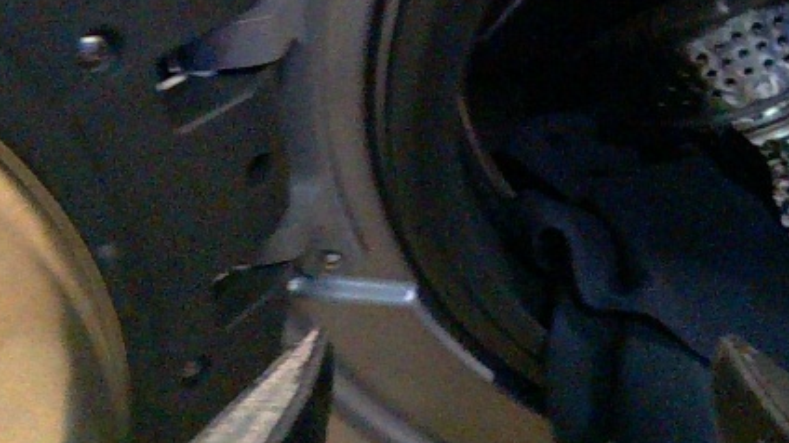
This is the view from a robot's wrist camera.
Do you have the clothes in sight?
Yes.
